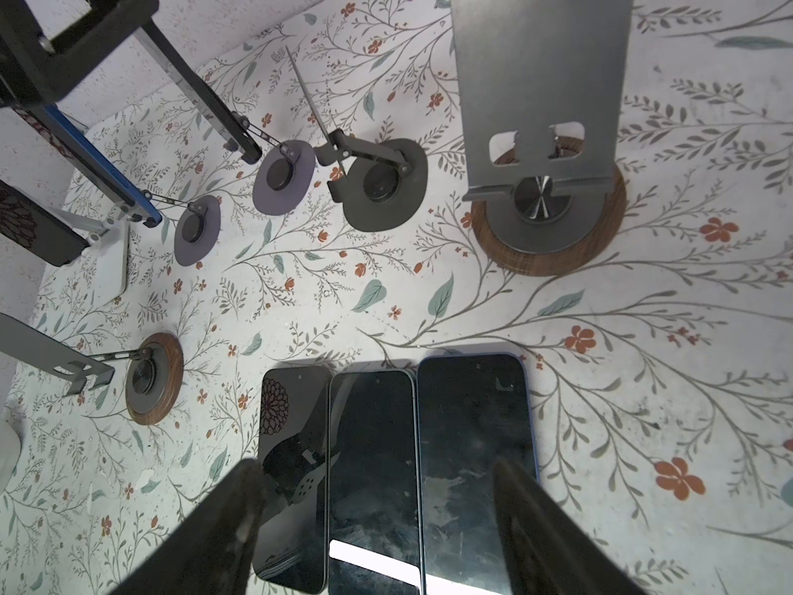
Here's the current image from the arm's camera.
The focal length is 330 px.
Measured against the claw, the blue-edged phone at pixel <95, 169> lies left.
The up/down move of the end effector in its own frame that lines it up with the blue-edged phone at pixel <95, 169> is 2 inches up.
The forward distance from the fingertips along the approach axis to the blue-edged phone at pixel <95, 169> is 10 inches.
